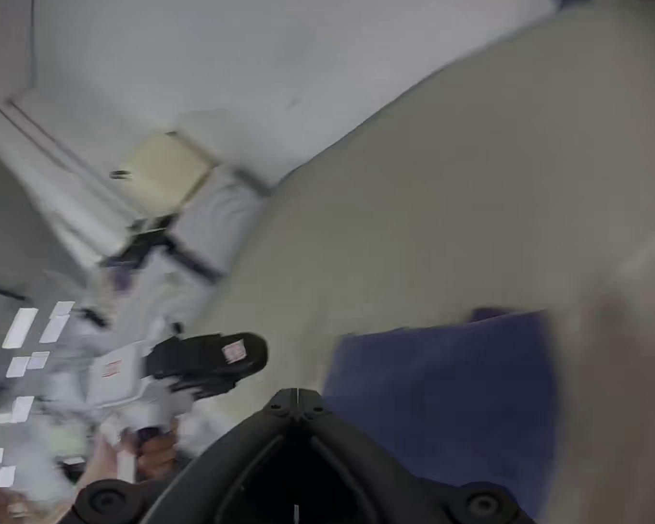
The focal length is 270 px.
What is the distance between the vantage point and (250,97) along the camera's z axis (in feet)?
3.88

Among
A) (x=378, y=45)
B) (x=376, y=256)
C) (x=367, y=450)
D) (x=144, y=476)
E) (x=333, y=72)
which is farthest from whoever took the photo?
(x=333, y=72)

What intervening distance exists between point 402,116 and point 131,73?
1.66 metres

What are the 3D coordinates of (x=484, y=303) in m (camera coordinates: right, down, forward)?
(0.150, 0.037, 0.233)

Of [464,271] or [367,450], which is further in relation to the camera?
[464,271]

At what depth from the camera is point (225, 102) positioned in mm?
1238

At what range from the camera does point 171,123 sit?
1.45m

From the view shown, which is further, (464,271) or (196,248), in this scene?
(196,248)

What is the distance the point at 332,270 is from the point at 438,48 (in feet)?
3.03

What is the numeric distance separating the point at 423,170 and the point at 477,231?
213 mm

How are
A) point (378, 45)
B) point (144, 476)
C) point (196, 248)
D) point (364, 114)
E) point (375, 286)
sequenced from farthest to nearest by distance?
1. point (196, 248)
2. point (364, 114)
3. point (378, 45)
4. point (375, 286)
5. point (144, 476)

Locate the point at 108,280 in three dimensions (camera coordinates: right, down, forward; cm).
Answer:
(-108.4, 8.0, 106.5)

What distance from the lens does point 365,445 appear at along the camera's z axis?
6.7cm

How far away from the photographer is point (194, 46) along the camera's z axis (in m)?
0.97

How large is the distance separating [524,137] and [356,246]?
0.33m

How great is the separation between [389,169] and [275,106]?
923mm

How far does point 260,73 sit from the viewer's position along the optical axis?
105.8cm

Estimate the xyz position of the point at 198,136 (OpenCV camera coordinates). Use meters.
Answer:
(-0.807, -0.815, 1.503)

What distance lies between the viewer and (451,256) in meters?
0.30

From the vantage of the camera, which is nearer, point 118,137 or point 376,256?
point 376,256

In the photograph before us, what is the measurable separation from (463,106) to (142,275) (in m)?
1.34

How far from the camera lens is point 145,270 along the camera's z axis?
1071mm

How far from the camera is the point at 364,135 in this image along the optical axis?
0.92 meters
